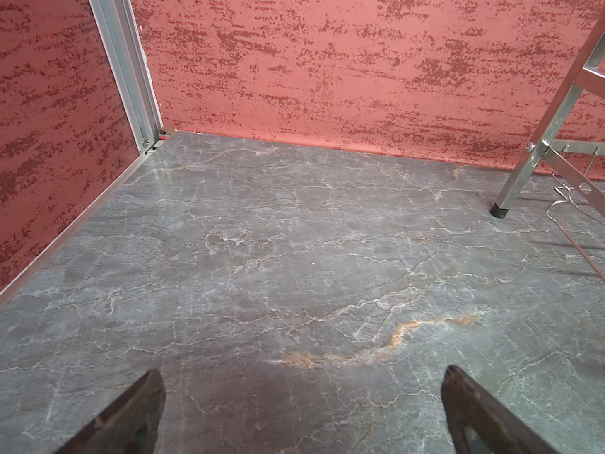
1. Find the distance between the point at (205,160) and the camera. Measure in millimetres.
379 mm.
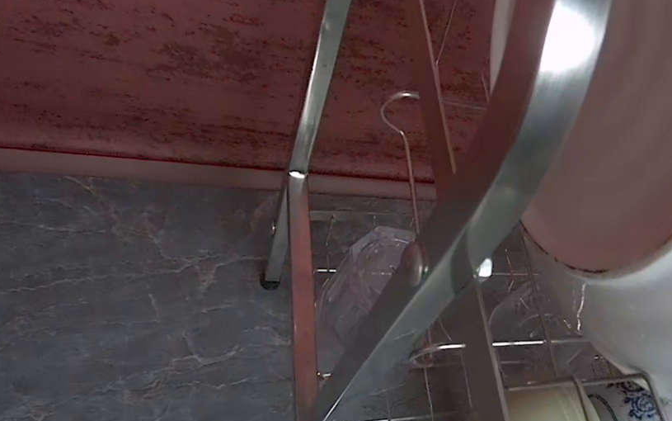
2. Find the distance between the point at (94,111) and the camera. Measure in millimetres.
492 mm.
